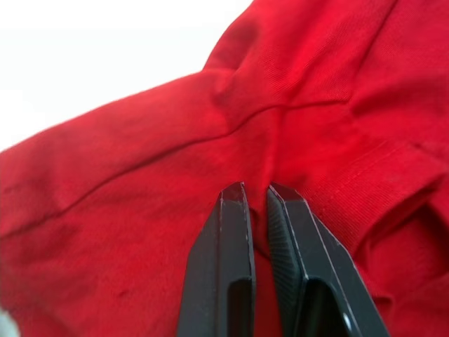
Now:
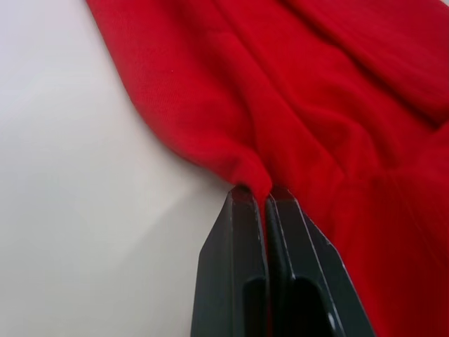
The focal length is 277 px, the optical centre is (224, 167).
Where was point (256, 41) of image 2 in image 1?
out of view
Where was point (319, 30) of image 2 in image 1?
out of view
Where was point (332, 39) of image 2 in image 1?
out of view
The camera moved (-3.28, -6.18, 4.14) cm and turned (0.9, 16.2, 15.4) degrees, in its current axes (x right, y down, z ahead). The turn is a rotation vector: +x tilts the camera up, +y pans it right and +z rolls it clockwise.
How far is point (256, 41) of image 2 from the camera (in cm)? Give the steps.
Same point in image 1: out of view, so can't triangulate
Depth by eye ≈ 12.2 cm
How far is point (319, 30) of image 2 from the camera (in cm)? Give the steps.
Same point in image 1: out of view, so can't triangulate
Depth by eye ≈ 14.0 cm
